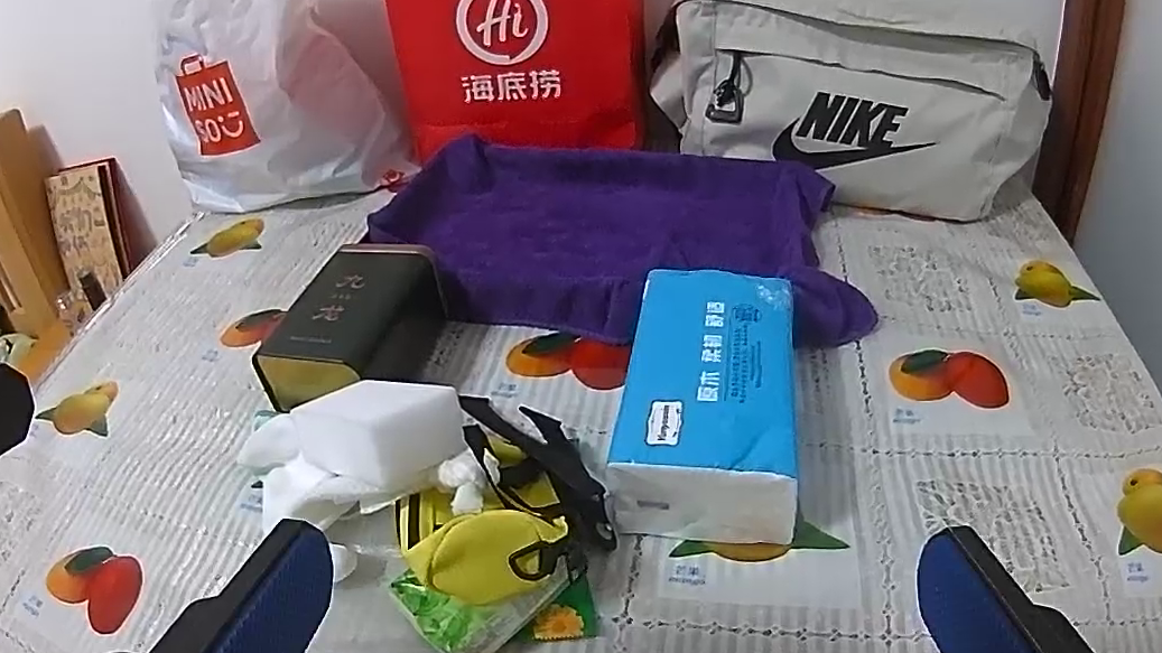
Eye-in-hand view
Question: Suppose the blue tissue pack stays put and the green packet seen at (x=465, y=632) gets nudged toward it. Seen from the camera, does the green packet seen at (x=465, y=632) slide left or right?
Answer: Right

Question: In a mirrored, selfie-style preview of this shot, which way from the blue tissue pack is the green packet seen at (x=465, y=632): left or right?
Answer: Right

